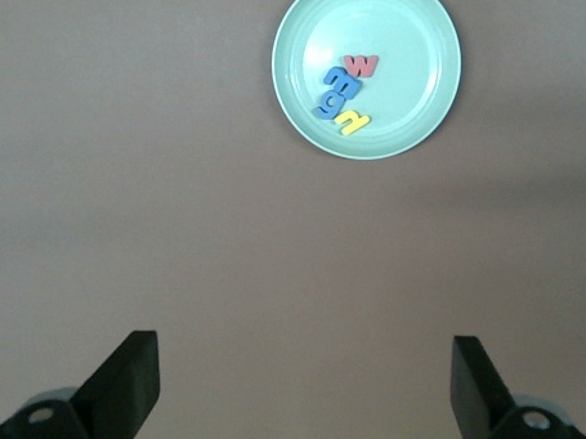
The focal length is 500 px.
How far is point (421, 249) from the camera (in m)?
0.59
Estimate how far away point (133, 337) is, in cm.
14.3
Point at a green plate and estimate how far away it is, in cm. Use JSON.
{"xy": [366, 12], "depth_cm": 53.5}
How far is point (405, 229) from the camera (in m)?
0.58
